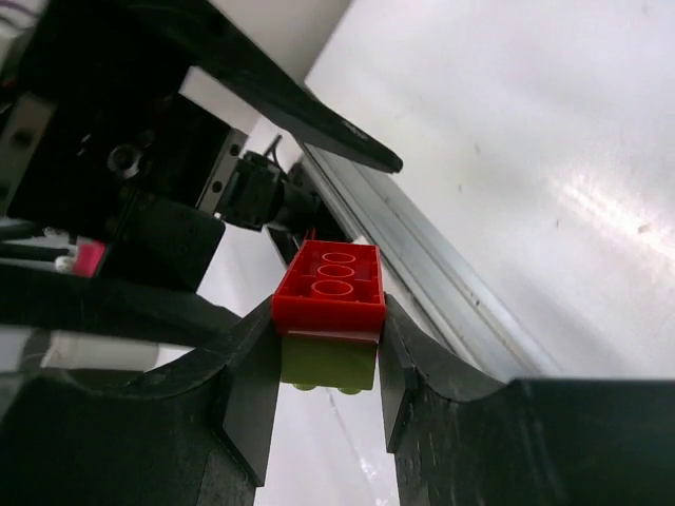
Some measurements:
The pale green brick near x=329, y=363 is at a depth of 125 millimetres.
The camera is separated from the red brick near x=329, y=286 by 127 millimetres.
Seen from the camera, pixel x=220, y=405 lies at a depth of 72 millimetres.
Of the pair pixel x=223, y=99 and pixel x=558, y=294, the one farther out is pixel x=223, y=99.
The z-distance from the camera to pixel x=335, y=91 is 615 millimetres.
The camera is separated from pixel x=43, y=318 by 140 millimetres.
